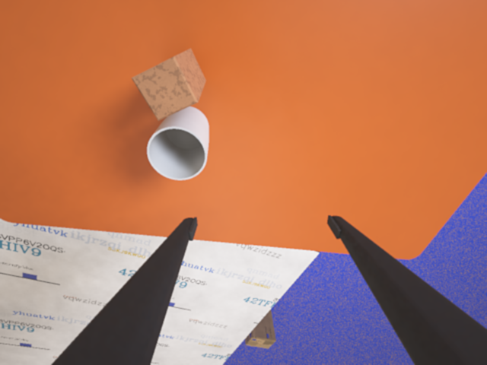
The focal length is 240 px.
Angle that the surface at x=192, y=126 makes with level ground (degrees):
90°
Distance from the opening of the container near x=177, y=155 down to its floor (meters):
0.042 m
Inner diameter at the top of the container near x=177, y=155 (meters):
0.032 m
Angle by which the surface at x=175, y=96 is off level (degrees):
0°
